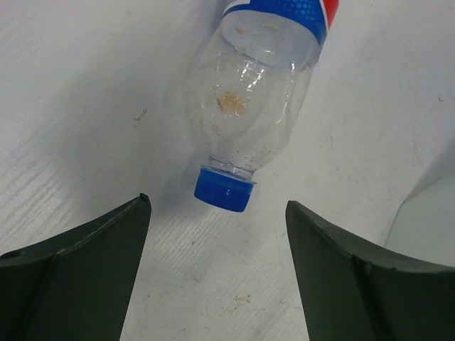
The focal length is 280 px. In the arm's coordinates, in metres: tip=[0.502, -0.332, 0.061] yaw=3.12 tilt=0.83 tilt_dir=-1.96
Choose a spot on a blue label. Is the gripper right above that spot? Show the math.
Blue label: at (285, 11)
Going straight down, the gripper lands at: (216, 205)
Gap right in the picture ~ 0.024 m
Gap up in the picture ~ 0.093 m
Picture right, in the arm's axes = (cos(yaw), sin(yaw)) = (cos(3.12), sin(3.12)) = (-1.000, 0.022)
Picture up, in the arm's axes = (-sin(yaw), cos(yaw)) = (-0.022, -1.000)
Move = gap right * picture right + gap up * picture up = 0.024 * (-1.000, 0.022) + 0.093 * (-0.022, -1.000) = (-0.026, -0.092) m
Goal = tip + move = (0.502, -0.332) + (-0.026, -0.092) = (0.476, -0.424) m
Length of the move = sqrt((-0.026)**2 + (-0.092)**2) = 0.096 m
Lined up (within 0.02 m)? 0.096 >= 0.02, so no
